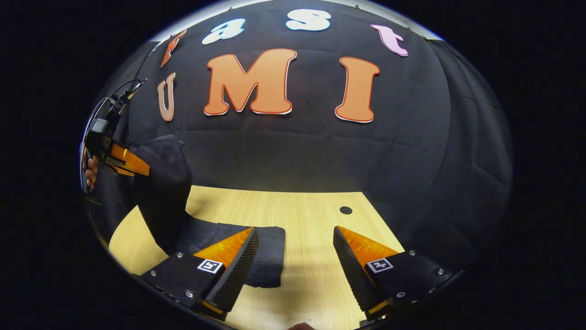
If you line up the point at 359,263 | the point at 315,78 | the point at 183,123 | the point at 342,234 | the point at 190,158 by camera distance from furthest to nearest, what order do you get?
the point at 190,158, the point at 183,123, the point at 315,78, the point at 342,234, the point at 359,263

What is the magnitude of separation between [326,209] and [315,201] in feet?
0.231

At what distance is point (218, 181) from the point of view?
0.663m

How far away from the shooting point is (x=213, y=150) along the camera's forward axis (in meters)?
0.574

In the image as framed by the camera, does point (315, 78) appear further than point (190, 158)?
No

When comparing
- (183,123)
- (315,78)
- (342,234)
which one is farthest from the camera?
(183,123)

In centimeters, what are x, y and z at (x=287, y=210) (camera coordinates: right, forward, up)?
(-2.5, 56.0, -18.6)

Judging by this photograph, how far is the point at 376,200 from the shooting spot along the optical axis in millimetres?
713

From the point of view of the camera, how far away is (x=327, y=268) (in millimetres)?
306

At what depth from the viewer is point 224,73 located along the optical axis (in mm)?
393

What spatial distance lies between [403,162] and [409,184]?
13.7 cm

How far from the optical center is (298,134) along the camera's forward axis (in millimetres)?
532

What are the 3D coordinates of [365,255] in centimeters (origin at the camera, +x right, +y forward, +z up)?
(5.3, 8.2, -7.4)

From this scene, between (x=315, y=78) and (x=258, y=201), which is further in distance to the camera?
(x=258, y=201)

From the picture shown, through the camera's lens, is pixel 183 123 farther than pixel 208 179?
No

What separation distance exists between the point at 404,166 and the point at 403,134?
0.574 feet

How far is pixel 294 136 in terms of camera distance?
53.8 centimetres

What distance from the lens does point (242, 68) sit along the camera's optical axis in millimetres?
385

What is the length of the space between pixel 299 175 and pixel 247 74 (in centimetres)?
50.9

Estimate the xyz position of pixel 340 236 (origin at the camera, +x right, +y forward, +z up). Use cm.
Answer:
(4.5, 12.3, -7.3)

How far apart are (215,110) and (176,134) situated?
0.919 ft

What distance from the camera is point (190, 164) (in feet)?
2.015

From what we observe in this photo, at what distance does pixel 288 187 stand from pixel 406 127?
24.96 inches
